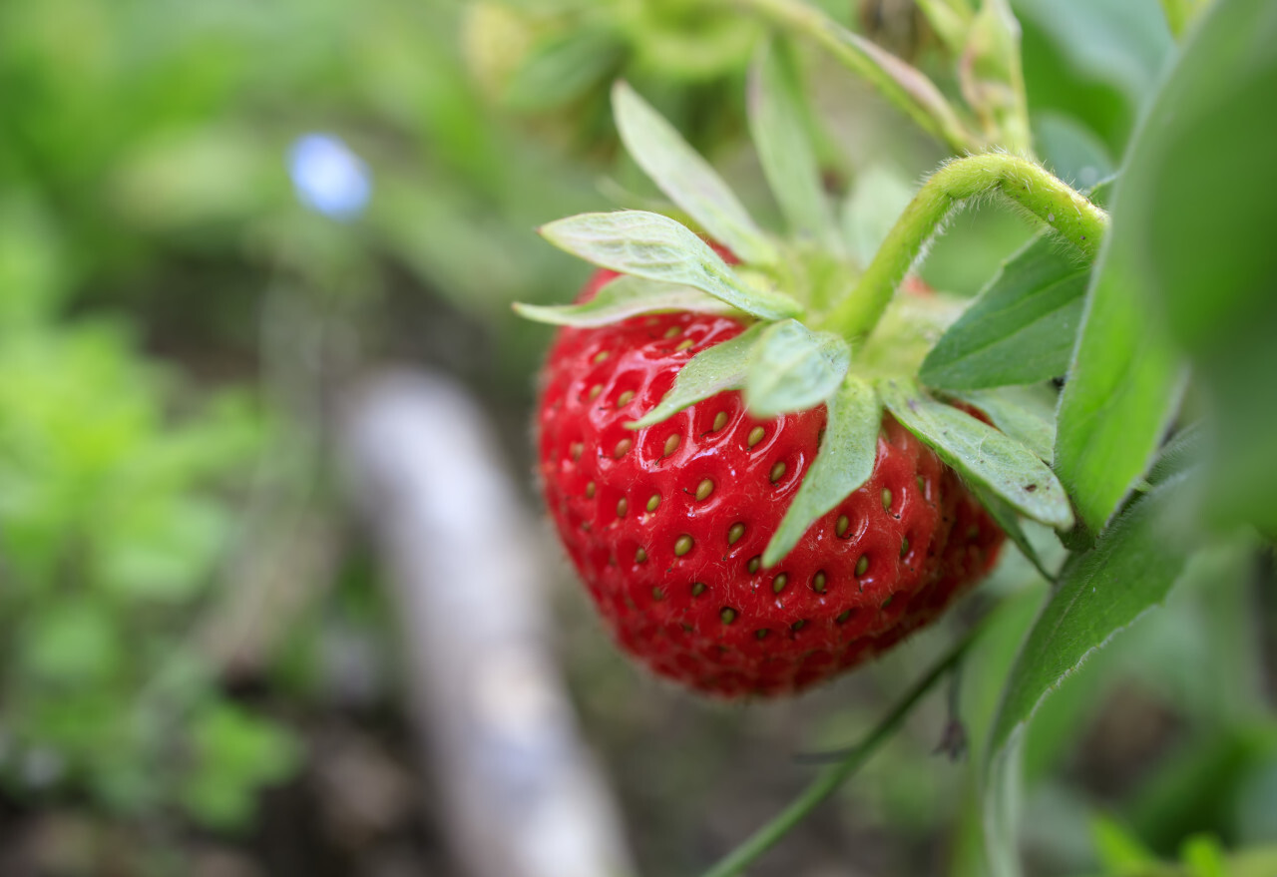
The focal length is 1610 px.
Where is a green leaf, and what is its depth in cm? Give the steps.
Pixel: (1113, 386)
Endpoints: (1098, 529), (1124, 179)
Size in the image = sqrt((1124 - 1098)^2 + (529 - 179)^2) = 351 px
Physical size ≈ 2.0 cm
Distance = focal length * physical size / size in the image = 1610 * 2.0 / 351 = 9.2 cm
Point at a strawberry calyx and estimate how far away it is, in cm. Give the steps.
Pixel: (794, 325)
Endpoints: (615, 108), (1066, 529)
Size in the image = sqrt((1066 - 615)^2 + (529 - 108)^2) = 617 px
Physical size ≈ 4.2 cm
Distance = focal length * physical size / size in the image = 1610 * 4.2 / 617 = 11.0 cm
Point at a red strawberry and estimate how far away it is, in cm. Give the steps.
Pixel: (726, 510)
Endpoints: (539, 414), (930, 621)
Size in the image = sqrt((930 - 539)^2 + (621 - 414)^2) = 442 px
Physical size ≈ 3.2 cm
Distance = focal length * physical size / size in the image = 1610 * 3.2 / 442 = 11.7 cm
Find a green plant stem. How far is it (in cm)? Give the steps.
Pixel: (943, 205)
Endpoints: (820, 327), (1063, 182)
Size in the image = sqrt((1063 - 820)^2 + (327 - 182)^2) = 283 px
Physical size ≈ 1.8 cm
Distance = focal length * physical size / size in the image = 1610 * 1.8 / 283 = 10.2 cm
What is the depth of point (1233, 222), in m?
0.067
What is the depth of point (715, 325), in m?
0.119
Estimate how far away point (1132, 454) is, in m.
0.090
